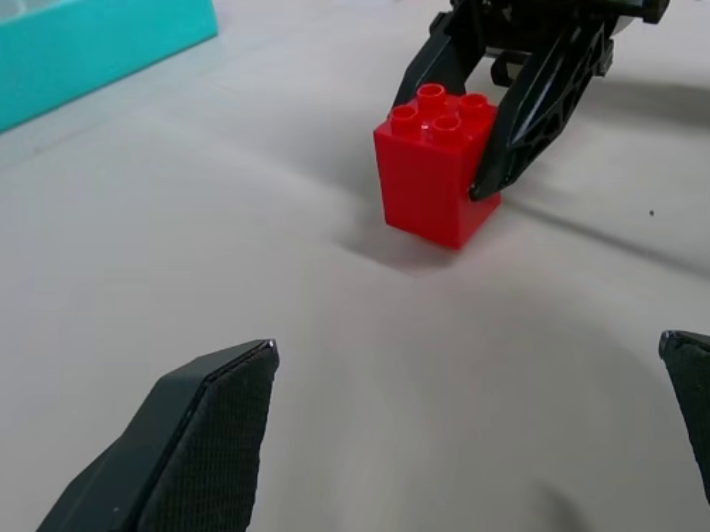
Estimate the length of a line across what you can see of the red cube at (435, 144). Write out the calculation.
Actual size ~ 5.3 cm
Edge pixels: (432, 82), (440, 245)
Size in pixels = sqrt((440 - 432)**2 + (245 - 82)**2) = 163 px
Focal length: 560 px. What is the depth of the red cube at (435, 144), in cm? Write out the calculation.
Depth = focal length * actual size / size in pixels = 560 * 5.3 / 163 = 18.2 cm
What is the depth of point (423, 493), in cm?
12.2
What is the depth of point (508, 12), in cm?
21.0
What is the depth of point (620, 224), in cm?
19.7
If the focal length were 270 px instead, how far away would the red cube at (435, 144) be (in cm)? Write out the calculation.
Depth = focal length * actual size / size in pixels = 270 * 5.3 / 163 = 8.8 cm
